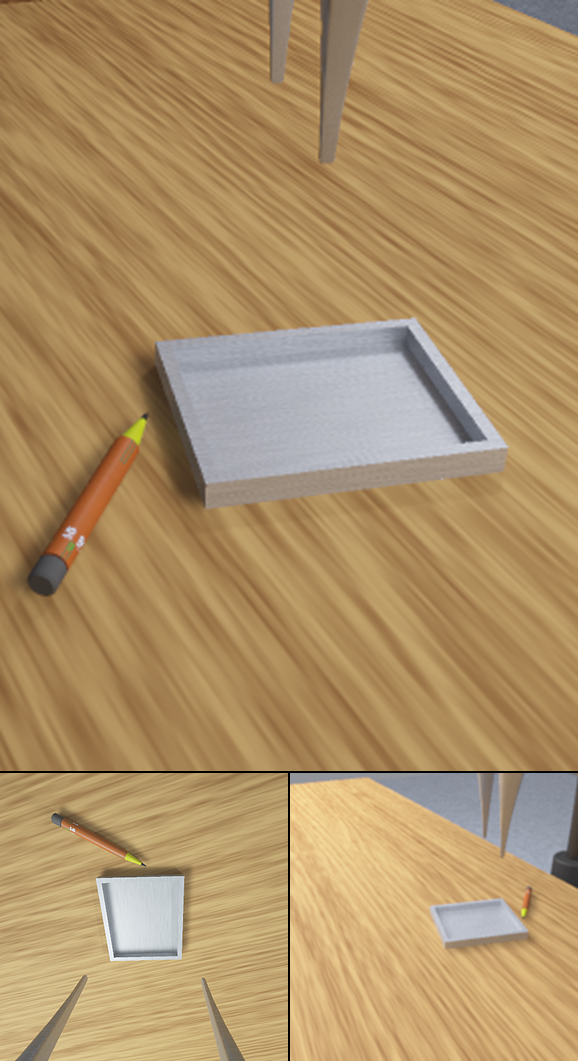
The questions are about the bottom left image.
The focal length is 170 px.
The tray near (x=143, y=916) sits 24 centimetres from the camera.
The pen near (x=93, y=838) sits 19 centimetres from the camera.
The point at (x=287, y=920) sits 22 centimetres from the camera.
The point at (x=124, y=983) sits 29 centimetres from the camera.
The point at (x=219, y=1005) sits 30 centimetres from the camera.
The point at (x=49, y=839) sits 21 centimetres from the camera.
